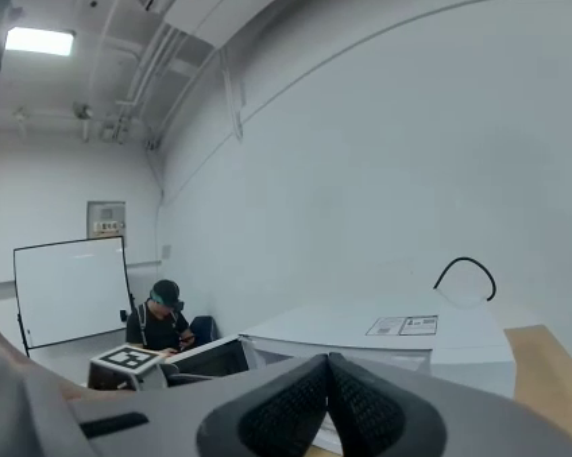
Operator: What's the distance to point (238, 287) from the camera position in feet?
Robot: 4.3 ft.
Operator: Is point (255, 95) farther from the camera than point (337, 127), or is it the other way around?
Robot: Point (255, 95).
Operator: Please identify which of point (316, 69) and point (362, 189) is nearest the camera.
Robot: Point (362, 189).
